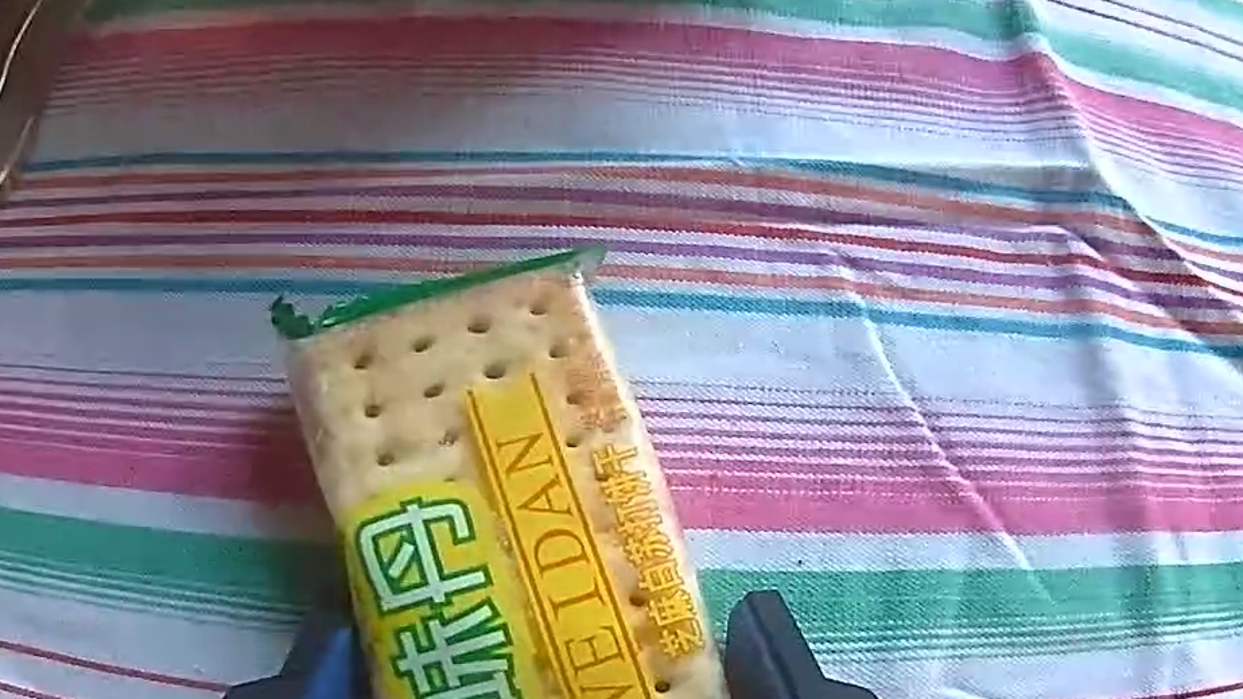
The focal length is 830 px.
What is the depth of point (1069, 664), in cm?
11.6
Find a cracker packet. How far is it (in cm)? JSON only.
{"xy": [547, 674], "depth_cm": 10.1}
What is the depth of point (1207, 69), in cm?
16.9
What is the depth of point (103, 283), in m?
0.15
